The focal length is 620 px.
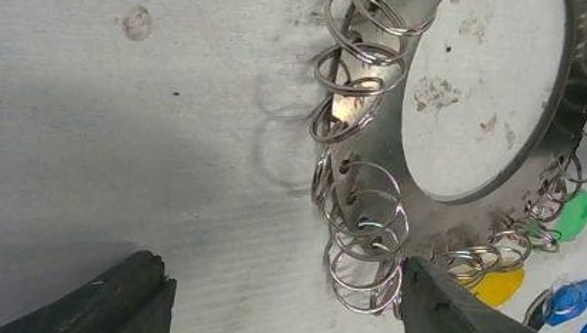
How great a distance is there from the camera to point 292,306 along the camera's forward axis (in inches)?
7.44

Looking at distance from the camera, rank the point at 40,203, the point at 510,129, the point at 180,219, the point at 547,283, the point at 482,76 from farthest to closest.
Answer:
the point at 547,283 > the point at 510,129 > the point at 482,76 > the point at 180,219 > the point at 40,203

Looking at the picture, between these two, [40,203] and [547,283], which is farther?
[547,283]

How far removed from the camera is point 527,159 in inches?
9.30

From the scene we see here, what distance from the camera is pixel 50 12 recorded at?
117 millimetres

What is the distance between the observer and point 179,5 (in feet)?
0.431

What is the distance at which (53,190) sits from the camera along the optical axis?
0.129m

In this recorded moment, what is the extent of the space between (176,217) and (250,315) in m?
0.045

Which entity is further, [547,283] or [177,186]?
[547,283]

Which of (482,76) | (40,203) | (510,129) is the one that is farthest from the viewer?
(510,129)

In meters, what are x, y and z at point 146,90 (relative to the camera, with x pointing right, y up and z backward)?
(-0.031, 0.016, -0.134)

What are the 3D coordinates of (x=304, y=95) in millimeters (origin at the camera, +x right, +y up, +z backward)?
(3, 18, -161)

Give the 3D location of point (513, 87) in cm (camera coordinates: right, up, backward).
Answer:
(7.8, 2.8, -21.9)

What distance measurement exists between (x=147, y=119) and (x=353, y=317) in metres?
0.110

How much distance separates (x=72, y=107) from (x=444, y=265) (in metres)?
0.150

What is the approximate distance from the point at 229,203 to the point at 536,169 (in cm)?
14.1

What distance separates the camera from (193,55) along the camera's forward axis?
5.42 inches

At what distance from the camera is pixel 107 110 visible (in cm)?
13.0

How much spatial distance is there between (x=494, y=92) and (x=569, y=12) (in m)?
0.043

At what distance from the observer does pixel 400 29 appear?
0.567ft

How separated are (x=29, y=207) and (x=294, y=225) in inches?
2.91

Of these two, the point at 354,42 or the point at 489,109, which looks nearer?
the point at 354,42

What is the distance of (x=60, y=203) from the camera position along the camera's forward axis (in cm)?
13.1
